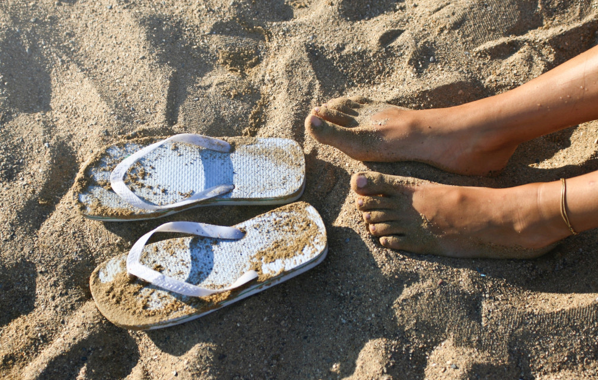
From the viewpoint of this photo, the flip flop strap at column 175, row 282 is 548 mm away.
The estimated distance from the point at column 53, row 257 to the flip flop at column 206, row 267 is 173 mm.
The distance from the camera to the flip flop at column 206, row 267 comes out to 577 mm.
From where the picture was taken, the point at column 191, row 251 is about 586 mm away.
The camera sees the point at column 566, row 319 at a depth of 525 mm.
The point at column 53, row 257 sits 593 mm from the camera.
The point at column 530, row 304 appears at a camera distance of 538 mm.
